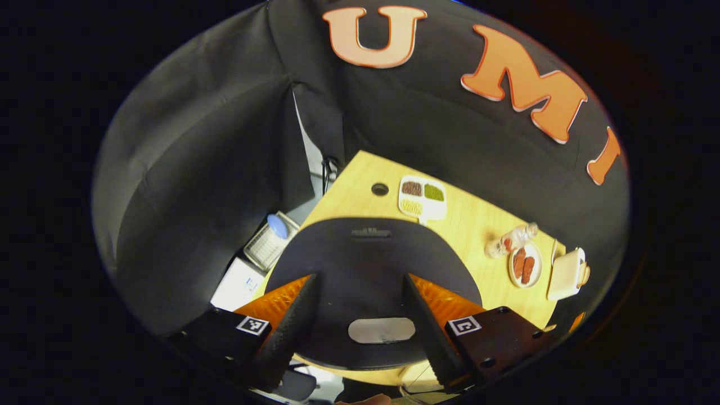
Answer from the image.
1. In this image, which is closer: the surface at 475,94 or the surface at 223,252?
surface at 475,94
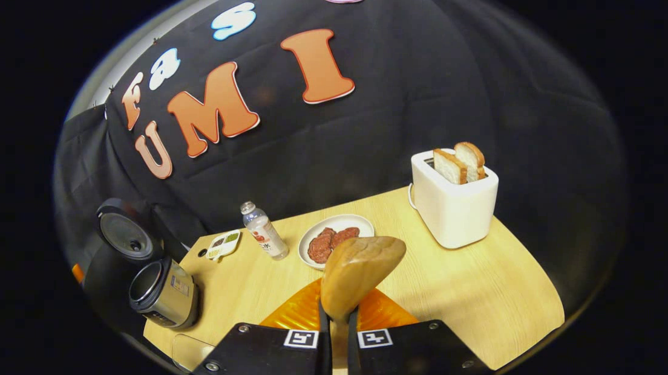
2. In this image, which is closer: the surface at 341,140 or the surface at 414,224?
surface at 414,224
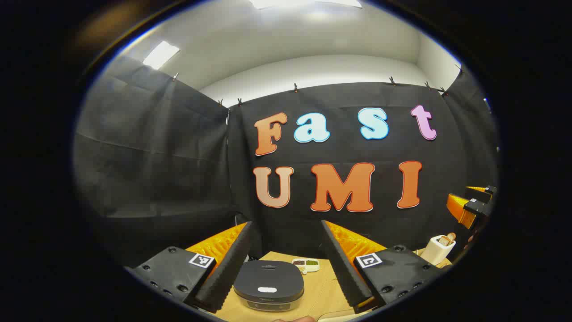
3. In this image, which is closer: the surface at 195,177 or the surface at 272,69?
surface at 195,177
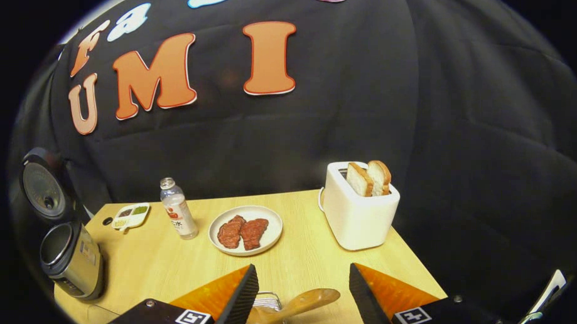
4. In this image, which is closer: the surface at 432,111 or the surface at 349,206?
surface at 349,206
